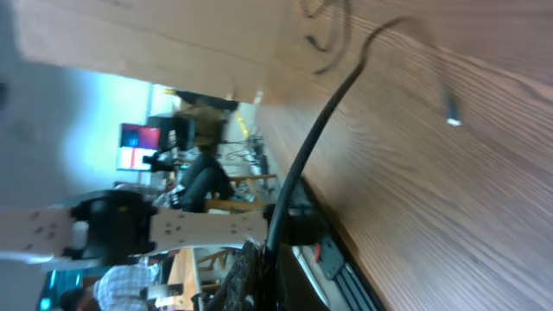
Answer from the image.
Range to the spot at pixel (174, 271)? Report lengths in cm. Around 168.4 cm
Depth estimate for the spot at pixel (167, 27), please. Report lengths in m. Around 0.822 m
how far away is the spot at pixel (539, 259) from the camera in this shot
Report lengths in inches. Around 11.1 in
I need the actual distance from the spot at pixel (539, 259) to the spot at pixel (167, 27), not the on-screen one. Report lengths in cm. Around 93.1 cm
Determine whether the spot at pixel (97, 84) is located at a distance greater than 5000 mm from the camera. Nope
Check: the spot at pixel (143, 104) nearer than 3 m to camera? Nope
